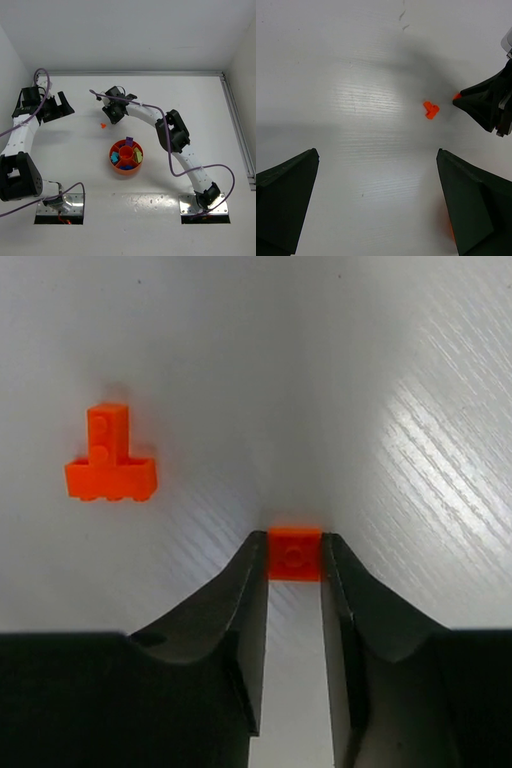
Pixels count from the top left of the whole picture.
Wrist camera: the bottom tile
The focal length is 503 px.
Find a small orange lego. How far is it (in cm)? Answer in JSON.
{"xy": [295, 551], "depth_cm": 14.7}
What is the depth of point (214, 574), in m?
0.155
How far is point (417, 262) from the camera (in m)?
0.127
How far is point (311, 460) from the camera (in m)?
0.144
